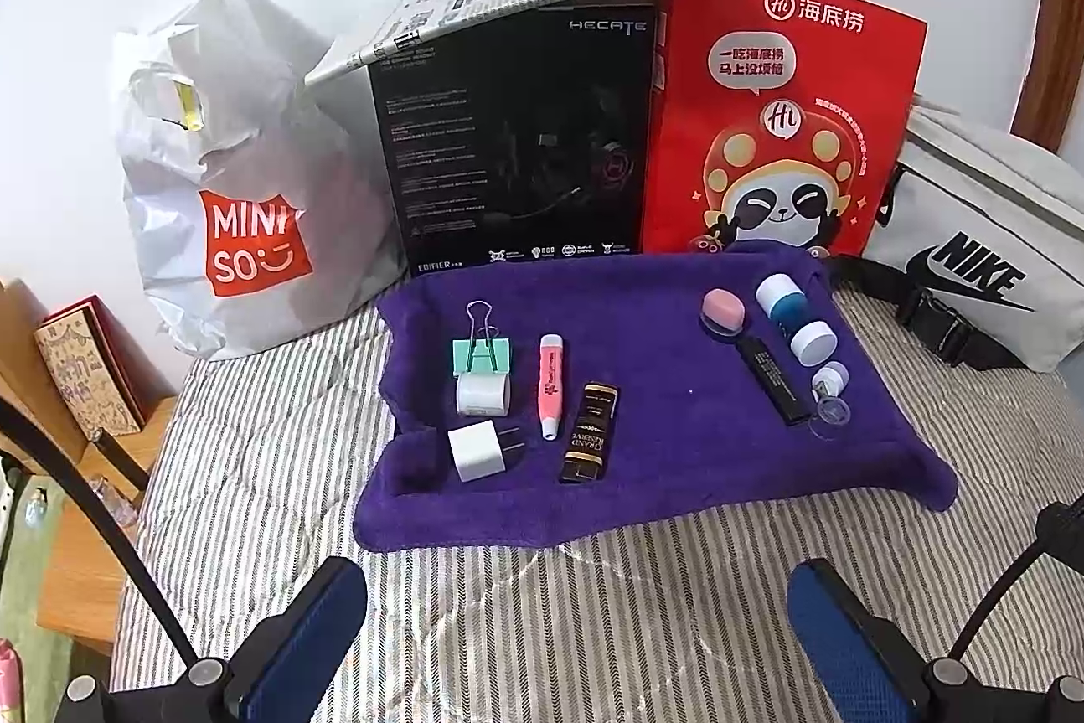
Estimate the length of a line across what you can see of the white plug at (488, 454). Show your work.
Real span ≈ 3.2 cm
Edges: (479, 422), (494, 473)
Apparent span = √((494 − 479)² + (473 − 422)²) = 53 px
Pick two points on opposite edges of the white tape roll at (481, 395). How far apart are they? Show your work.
Real span ≈ 3.5 cm
Edges: (456, 395), (510, 395)
Apparent span = 510 − 456 = 54 px
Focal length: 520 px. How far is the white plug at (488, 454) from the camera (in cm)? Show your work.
Distance from the camera = focal length × real span / apparent span = 520 × 3.2 / 53 = 31.4 cm
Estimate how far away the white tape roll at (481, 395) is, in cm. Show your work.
Distance from the camera = focal length × real span / apparent span = 520 × 3.5 / 54 = 33.7 cm
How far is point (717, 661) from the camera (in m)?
0.25
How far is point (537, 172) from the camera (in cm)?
37.5
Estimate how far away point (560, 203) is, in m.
0.40
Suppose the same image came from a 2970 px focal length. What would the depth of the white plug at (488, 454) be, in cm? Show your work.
Distance from the camera = focal length × real span / apparent span = 2970 × 3.2 / 53 = 179.3 cm
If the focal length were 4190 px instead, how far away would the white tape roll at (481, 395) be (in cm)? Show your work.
Distance from the camera = focal length × real span / apparent span = 4190 × 3.5 / 54 = 271.6 cm
